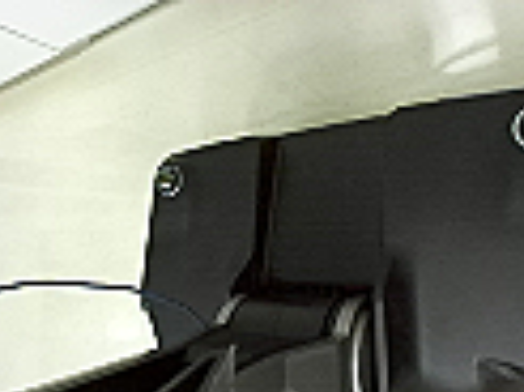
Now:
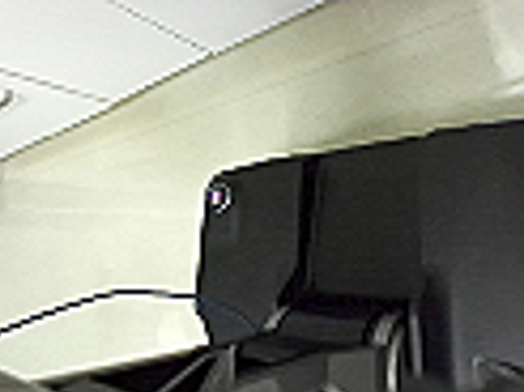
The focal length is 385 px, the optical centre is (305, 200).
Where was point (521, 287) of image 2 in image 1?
[488, 267]
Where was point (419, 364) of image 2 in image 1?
[384, 353]
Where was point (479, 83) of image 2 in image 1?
[440, 69]
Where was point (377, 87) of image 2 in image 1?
[338, 72]
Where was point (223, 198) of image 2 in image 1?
[174, 182]
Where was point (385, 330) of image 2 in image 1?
[347, 319]
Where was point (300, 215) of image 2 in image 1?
[257, 199]
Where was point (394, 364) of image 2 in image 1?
[356, 356]
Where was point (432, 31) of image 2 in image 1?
[394, 16]
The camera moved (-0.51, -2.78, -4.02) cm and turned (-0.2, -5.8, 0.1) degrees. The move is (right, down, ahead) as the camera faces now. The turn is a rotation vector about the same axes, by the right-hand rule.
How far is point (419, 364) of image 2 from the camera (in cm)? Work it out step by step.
In image 1: (384, 353)
Lens distortion: small
Without the rotation = (384, 353) rotated by (0.2, 5.8, -0.1) degrees = (426, 355)
Parallax in y = 355 − 364 = -9 px, too small to triangulate
Depth ≈ 44.5 cm
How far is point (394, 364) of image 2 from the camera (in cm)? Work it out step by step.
In image 1: (356, 356)
Lens distortion: small
Without the rotation = (356, 356) rotated by (0.2, 5.8, -0.1) degrees = (397, 357)
Parallax in y = 357 − 364 = -7 px, too small to triangulate
Depth ≈ 41.9 cm
